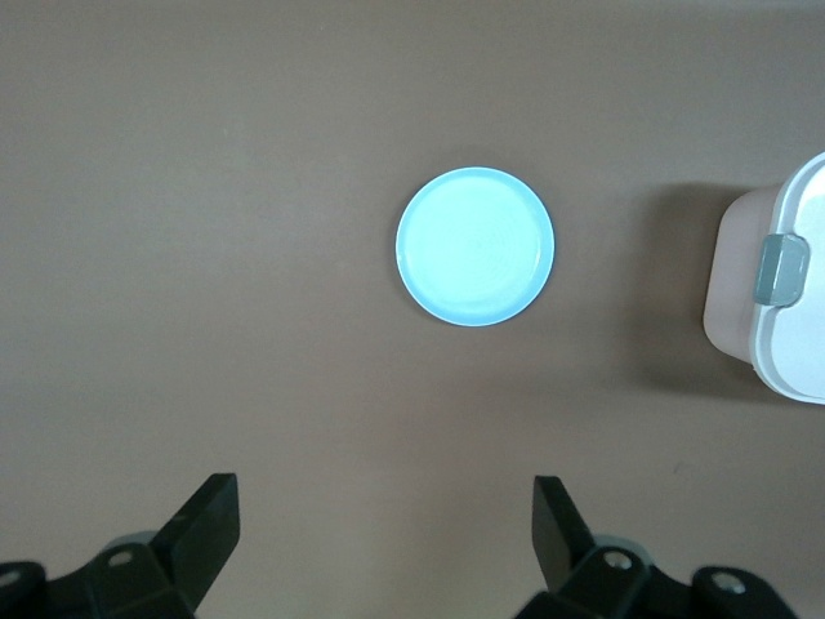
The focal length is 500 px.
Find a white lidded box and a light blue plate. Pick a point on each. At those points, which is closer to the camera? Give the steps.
White lidded box: at (786, 297), depth ≈ 45.2 cm
Light blue plate: at (475, 246), depth ≈ 60.0 cm
Comparison: 45.2 < 60.0
Answer: white lidded box
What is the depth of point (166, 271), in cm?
61.2
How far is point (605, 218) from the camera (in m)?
0.601
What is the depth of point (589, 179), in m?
0.596
